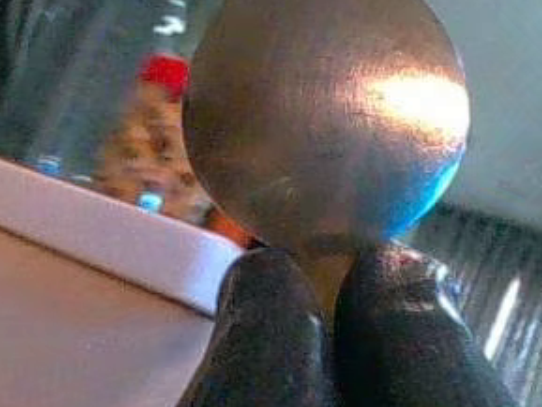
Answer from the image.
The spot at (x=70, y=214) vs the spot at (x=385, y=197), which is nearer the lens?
Between the spot at (x=70, y=214) and the spot at (x=385, y=197), the one more in the foreground is the spot at (x=385, y=197).
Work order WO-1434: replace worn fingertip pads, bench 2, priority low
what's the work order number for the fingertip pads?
WO-1434
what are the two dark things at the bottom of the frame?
gripper fingers
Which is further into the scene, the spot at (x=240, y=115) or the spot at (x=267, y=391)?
For the spot at (x=240, y=115) versus the spot at (x=267, y=391), the deeper object is the spot at (x=240, y=115).
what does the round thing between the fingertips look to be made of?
brushed metal
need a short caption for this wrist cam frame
Gripper holding up a round, shiny object
